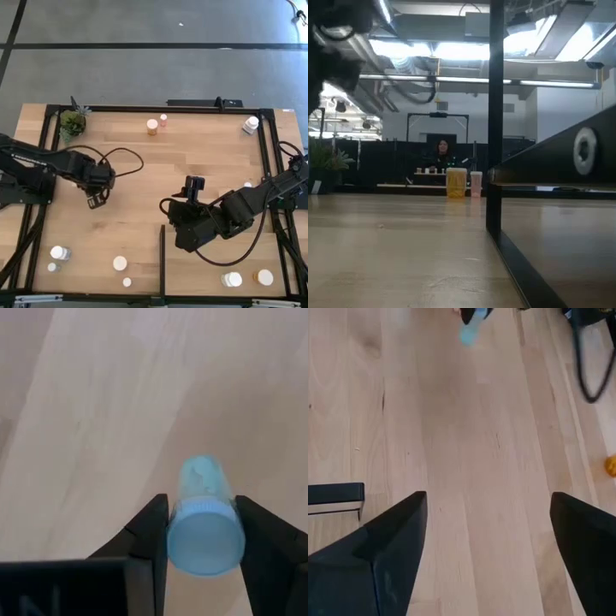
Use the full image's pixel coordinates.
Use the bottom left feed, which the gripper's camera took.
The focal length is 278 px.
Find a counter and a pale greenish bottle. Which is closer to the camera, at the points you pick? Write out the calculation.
Counter: at (73, 410), depth ≈ 18.0 cm
Pale greenish bottle: at (201, 517), depth ≈ 8.5 cm
Compare the depths: 8.5 < 18.0
Closer to the camera: pale greenish bottle
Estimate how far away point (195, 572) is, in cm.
9.0
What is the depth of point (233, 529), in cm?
8.6
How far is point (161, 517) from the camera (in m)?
0.09
